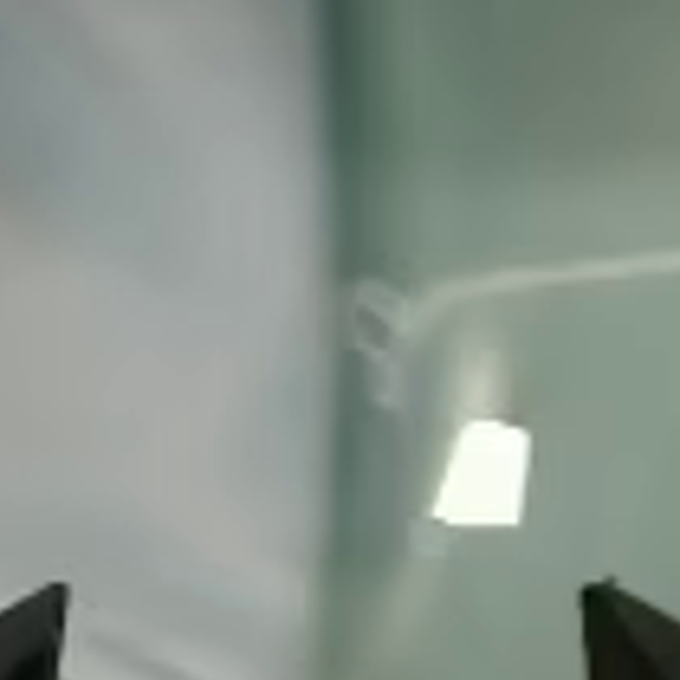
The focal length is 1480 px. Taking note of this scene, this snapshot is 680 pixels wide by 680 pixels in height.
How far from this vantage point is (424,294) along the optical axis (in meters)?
0.206

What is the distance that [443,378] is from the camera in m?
0.212

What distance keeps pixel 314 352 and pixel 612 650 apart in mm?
65

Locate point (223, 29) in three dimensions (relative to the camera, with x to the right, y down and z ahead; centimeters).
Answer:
(-1.6, -4.2, 20.1)

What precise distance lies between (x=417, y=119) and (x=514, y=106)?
0.046 feet

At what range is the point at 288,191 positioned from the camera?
0.209 meters

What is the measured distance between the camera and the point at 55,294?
0.242 metres

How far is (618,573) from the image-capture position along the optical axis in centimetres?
21.5

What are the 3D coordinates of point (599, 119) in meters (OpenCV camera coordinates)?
(0.031, -0.027, 0.180)

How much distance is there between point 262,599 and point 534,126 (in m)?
0.108

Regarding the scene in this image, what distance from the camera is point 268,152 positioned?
0.678 feet

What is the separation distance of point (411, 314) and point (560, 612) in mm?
53

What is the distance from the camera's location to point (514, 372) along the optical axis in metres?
0.205

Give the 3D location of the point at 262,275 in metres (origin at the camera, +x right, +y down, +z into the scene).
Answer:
(-0.011, -0.010, 0.219)

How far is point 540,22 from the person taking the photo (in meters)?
0.177

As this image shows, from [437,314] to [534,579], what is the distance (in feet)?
0.150

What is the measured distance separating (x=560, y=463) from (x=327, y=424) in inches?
1.49

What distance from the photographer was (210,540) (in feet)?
0.835
